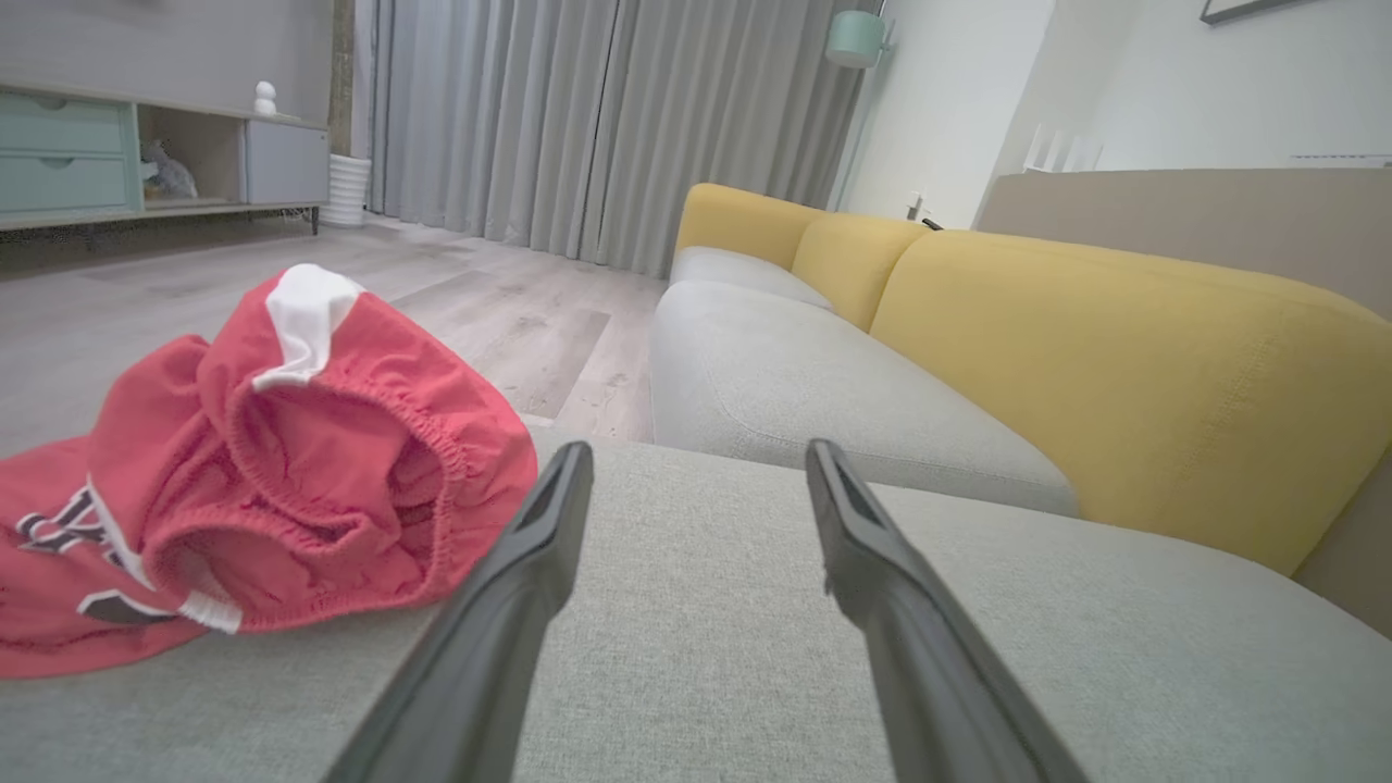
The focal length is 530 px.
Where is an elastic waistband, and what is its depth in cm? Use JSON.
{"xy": [430, 429], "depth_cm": 22.7}
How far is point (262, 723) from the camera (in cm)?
18.0
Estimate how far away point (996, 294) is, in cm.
111.9
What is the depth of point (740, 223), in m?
2.80
